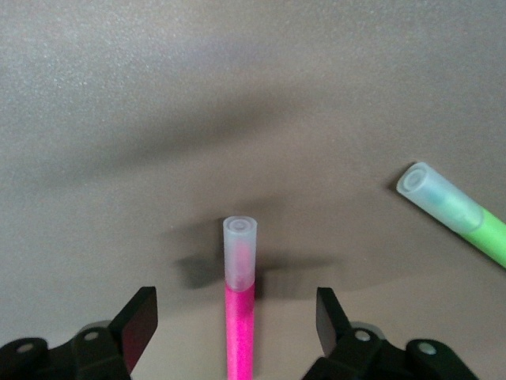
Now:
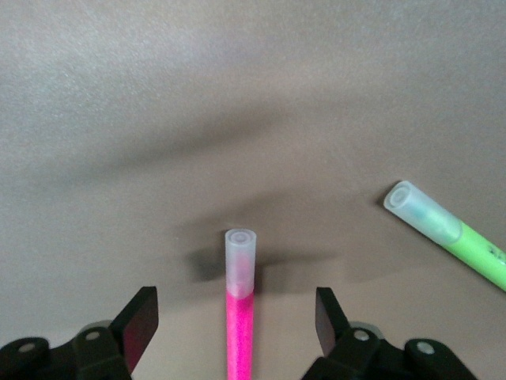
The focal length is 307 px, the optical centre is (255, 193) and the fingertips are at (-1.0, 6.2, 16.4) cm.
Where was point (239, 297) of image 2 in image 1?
[239, 290]
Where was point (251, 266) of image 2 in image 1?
[252, 256]
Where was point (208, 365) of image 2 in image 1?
[207, 365]
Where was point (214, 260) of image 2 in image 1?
[213, 262]
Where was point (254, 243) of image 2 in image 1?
[254, 231]
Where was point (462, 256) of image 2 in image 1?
[483, 245]
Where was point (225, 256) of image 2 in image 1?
[224, 247]
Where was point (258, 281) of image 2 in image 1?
[259, 285]
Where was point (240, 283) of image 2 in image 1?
[240, 275]
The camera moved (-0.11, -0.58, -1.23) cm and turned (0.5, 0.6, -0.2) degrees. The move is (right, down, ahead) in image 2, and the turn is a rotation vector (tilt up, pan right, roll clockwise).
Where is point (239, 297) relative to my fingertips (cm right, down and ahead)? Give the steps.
In image 1: (239, 290)
Lens distortion: small
Without the rotation = (239, 290) rotated by (-0.5, -0.6, 0.2) degrees = (235, 293)
Disparity in x = 235 − 239 = -4 px, too small to triangulate
Depth by eye ≈ 16.6 cm
Right of the camera = (x − centre x) × depth ÷ focal length = (239 − 255) × 16.6 ÷ 307 = -0.9 cm
Down from the camera = (y − centre y) × depth ÷ focal length = (297 − 193) × 16.6 ÷ 307 = 5.6 cm
Offset = (right, down, depth) − fingertips = (-0.9, 5.6, 16.6) − (-1.0, 6.2, 16.4) = (0.1, -0.6, 0.2) cm
Between the fingers? yes
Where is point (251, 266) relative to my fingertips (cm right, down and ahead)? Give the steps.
In image 1: (252, 256)
Lens distortion: small
Without the rotation = (252, 256) rotated by (-0.5, -0.6, 0.2) degrees = (249, 259)
Disparity in y = 259 − 266 = -7 px, too small to triangulate
Depth by eye ≈ 16.1 cm
Right of the camera = (x − centre x) × depth ÷ focal length = (251 − 255) × 16.1 ÷ 307 = -0.2 cm
Down from the camera = (y − centre y) × depth ÷ focal length = (266 − 193) × 16.1 ÷ 307 = 3.8 cm
Offset = (right, down, depth) − fingertips = (-0.2, 3.8, 16.1) − (-1.0, 6.2, 16.4) = (0.8, -2.4, -0.3) cm
Between the fingers? no
